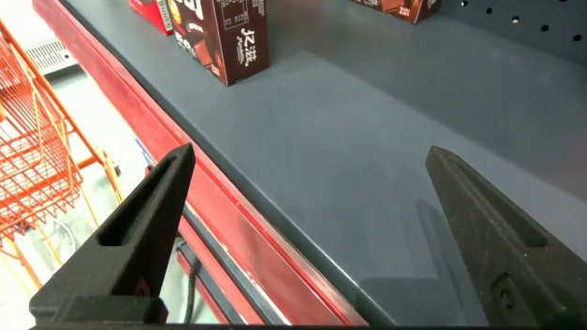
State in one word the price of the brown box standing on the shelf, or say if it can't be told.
Unknown
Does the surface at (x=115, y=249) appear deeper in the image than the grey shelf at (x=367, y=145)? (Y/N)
N
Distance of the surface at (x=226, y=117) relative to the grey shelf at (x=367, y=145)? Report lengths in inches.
4.2 in
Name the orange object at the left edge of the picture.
A wire shopping cart
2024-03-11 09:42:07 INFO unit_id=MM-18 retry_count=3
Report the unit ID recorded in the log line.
The unit ID in the log line is MM-18.
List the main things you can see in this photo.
Boxes, shelf, wire cart, gripper jaws
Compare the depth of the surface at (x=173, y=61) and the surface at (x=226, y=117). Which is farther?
the surface at (x=173, y=61)
